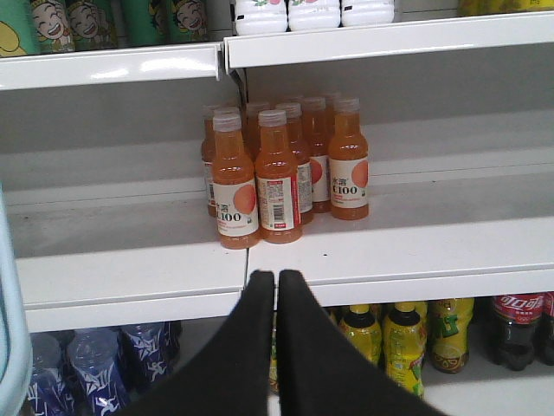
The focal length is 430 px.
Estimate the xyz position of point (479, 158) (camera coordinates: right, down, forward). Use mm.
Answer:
(398, -69, 845)

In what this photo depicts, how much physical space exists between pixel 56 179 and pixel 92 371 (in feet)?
1.25

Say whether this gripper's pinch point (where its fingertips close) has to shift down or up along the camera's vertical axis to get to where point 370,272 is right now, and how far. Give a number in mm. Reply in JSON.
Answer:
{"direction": "down", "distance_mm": 72}

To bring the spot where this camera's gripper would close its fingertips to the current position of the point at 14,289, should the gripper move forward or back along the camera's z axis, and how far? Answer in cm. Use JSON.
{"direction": "forward", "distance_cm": 9.5}

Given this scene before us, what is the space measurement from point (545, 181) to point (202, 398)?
0.90 metres

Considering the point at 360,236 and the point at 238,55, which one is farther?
the point at 360,236

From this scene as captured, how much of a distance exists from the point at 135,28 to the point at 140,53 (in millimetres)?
310

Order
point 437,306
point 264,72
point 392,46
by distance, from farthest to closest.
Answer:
point 264,72 > point 437,306 > point 392,46

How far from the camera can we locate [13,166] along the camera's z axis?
2.739 feet

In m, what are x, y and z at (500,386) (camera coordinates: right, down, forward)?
(0.382, 0.327, 0.731)

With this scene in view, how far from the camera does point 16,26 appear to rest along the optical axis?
0.47 metres

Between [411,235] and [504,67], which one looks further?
[504,67]

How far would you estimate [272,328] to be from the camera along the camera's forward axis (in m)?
0.09

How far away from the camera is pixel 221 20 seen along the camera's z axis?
0.73 meters

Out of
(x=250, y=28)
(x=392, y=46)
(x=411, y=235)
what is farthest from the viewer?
(x=411, y=235)

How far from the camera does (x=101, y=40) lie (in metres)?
0.65

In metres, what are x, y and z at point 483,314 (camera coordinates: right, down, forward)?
(0.389, 0.227, 0.809)

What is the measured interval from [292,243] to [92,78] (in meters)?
0.35

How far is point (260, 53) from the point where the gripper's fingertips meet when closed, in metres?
0.36

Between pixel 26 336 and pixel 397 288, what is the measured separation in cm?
43.3

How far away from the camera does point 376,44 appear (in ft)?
1.42

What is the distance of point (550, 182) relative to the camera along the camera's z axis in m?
0.80

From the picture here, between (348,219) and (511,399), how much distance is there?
39.7 cm

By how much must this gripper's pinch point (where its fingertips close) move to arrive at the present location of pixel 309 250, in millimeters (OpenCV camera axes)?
(49, 53, 504)

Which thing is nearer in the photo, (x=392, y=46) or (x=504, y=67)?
(x=392, y=46)

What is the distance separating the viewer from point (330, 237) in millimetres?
654

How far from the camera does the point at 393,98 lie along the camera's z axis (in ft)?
2.65
